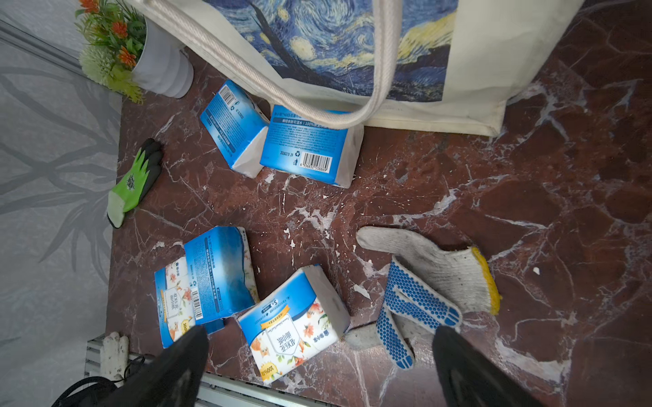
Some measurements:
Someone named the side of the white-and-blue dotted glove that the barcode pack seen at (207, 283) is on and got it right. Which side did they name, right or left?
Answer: left
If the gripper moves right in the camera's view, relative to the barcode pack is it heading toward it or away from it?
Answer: away from it
